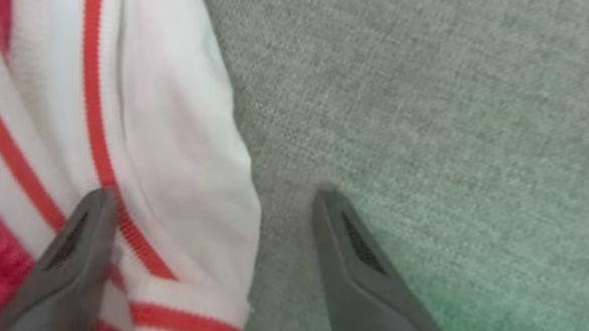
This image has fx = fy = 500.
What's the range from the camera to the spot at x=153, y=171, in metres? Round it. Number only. 0.09
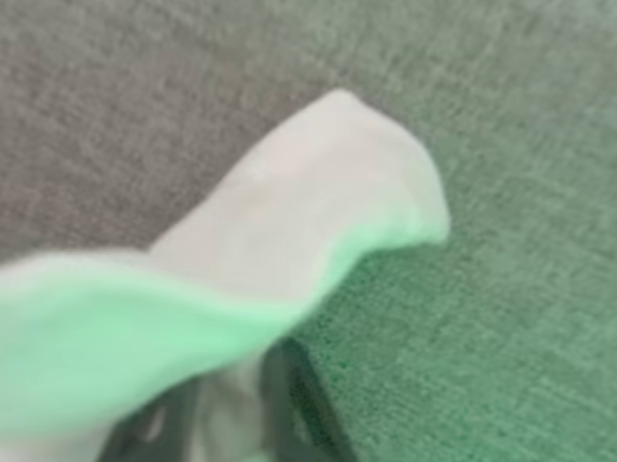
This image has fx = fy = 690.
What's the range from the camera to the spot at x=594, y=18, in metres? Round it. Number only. 0.09
